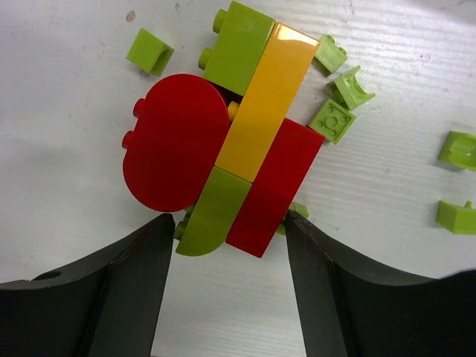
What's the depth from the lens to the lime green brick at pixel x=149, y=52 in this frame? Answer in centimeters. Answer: I'd estimate 13.5 cm.
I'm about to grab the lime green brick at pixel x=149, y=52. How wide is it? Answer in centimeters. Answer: I'd estimate 1.8 cm.
